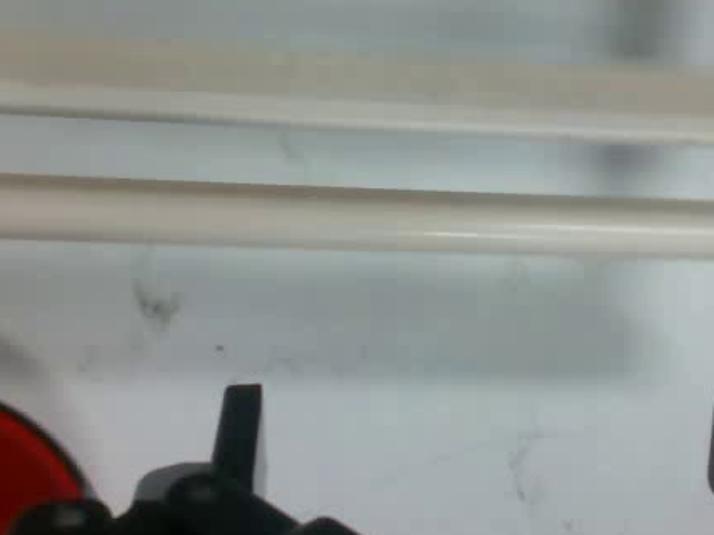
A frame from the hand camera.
Along the camera's viewing axis, point [633, 450] is 47.8 cm out.
Along the camera's viewing axis, the rounded cream bar handle seen at [336, 215] is 34.6 cm out.
Along the camera's viewing axis, point [69, 30] is 47.1 cm out.
